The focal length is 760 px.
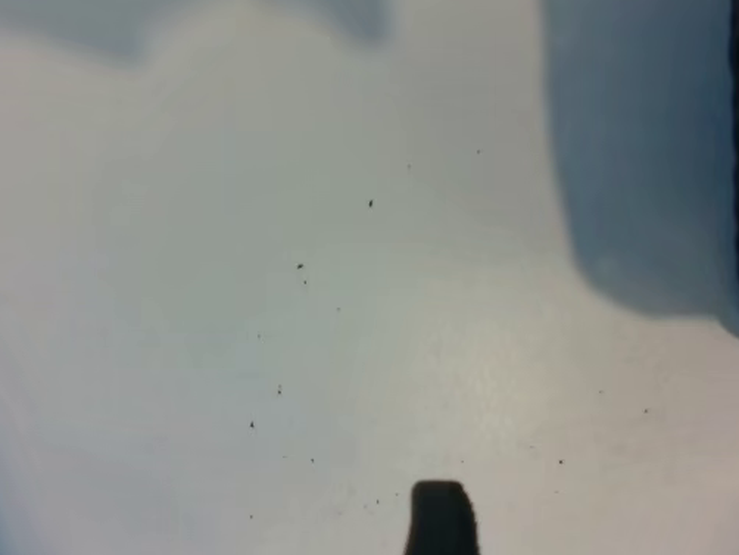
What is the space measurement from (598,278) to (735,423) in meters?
0.067

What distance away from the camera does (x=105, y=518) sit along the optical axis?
0.216 meters

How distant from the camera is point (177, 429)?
0.212 meters

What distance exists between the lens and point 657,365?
0.758ft

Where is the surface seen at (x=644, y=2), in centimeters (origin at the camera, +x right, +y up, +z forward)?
(7.2, 7.2, 20.4)

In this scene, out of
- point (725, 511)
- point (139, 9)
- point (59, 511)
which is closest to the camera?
point (139, 9)

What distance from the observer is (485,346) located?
0.221m

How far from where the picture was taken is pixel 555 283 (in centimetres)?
22.0

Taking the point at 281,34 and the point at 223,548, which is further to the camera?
the point at 223,548

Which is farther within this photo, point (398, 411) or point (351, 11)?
point (398, 411)

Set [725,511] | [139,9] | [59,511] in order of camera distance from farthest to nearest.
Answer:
1. [725,511]
2. [59,511]
3. [139,9]

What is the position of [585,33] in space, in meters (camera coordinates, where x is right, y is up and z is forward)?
(0.057, 0.064, 0.204)

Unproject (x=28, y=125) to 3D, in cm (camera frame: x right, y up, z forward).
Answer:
(-8.5, 3.8, 18.7)

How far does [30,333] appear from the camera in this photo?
0.199m

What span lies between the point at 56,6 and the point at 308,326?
102mm

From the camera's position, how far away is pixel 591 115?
20.9cm

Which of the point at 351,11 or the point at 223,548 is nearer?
the point at 351,11

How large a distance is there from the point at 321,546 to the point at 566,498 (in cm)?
7.6

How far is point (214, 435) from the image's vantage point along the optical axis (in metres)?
0.215

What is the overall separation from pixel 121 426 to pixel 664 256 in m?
0.161

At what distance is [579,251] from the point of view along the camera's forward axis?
0.218m

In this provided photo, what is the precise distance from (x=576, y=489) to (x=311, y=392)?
89mm

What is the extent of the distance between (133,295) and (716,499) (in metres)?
0.189
